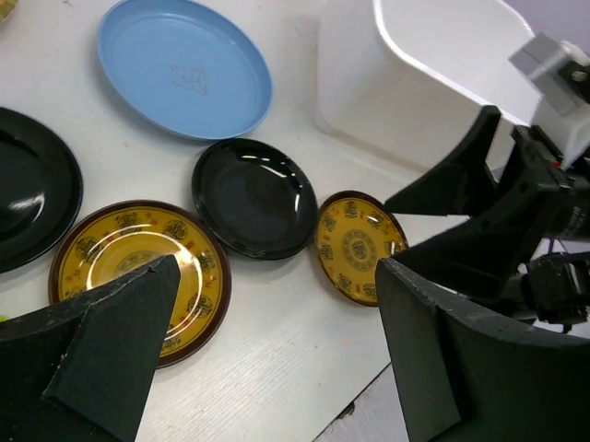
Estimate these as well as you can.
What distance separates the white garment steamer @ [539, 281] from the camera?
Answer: No white garment steamer in view, so I can't say.
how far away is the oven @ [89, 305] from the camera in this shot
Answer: I can't answer that: there isn't an oven in the photo.
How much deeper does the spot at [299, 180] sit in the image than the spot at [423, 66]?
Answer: About 6.1 cm
